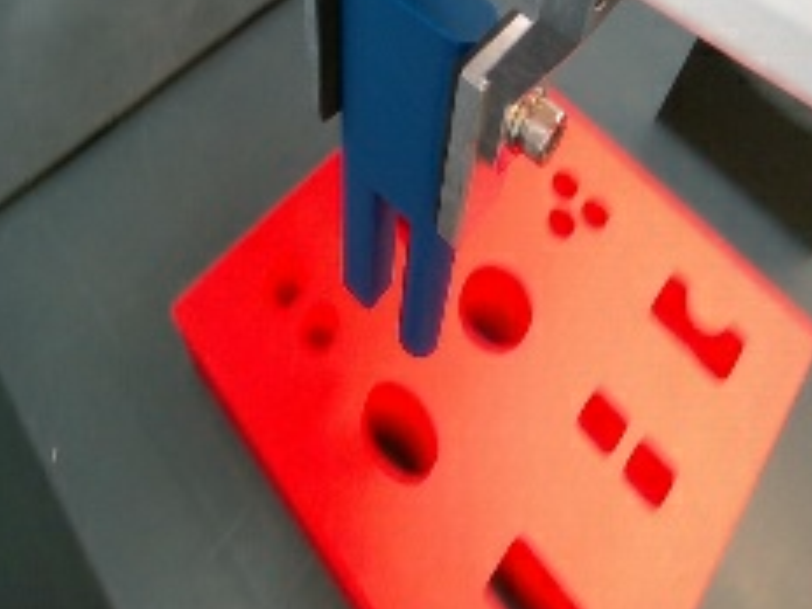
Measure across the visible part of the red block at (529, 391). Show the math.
Real span: about 23.5 cm
Endpoints: (333, 571), (705, 231)
Span in pixels = sqrt((705 - 333)^2 + (571 - 231)^2) = 504 px
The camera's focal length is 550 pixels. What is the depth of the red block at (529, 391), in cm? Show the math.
Distance = focal length * real span / span in pixels = 550 * 23.5 / 504 = 25.6 cm
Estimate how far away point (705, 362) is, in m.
0.280
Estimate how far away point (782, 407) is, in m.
0.257
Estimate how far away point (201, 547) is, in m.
0.269
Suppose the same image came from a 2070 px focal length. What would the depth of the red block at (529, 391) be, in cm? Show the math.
Distance = focal length * real span / span in pixels = 2070 * 23.5 / 504 = 96.5 cm
